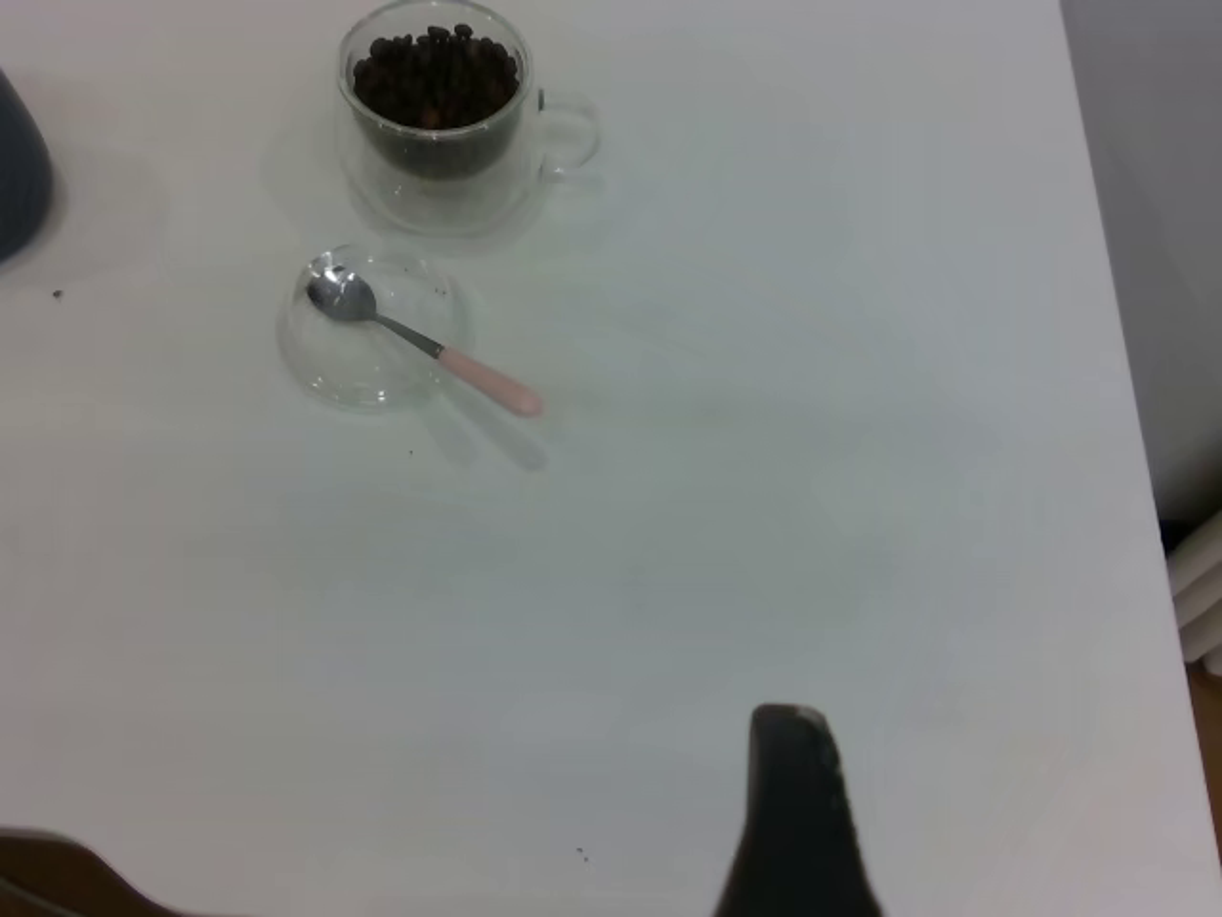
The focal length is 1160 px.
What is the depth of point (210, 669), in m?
0.463
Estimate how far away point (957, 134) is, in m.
0.632
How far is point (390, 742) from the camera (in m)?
0.456
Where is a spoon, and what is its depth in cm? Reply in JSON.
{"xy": [337, 291], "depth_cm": 55.1}
